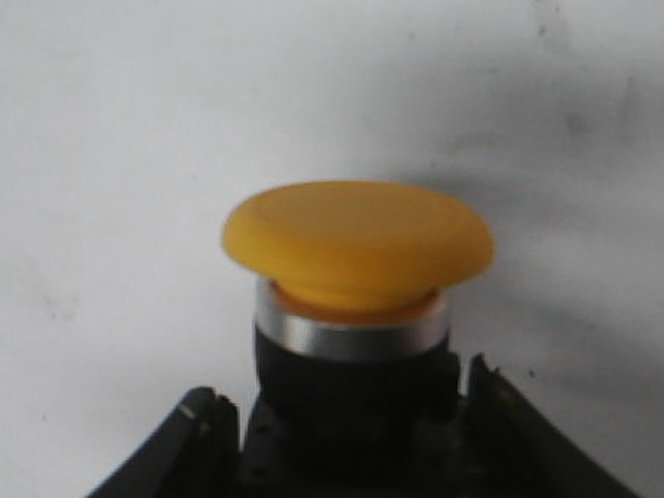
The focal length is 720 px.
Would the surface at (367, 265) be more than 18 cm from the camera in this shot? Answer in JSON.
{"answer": false}
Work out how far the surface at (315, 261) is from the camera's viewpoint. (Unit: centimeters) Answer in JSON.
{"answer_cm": 9.1}
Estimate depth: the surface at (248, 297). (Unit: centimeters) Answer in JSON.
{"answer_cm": 17.2}
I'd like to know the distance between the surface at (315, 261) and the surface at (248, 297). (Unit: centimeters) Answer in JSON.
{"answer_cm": 8.4}
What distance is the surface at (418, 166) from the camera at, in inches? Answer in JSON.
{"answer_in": 6.3}
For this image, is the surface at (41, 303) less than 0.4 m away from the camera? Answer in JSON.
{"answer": true}
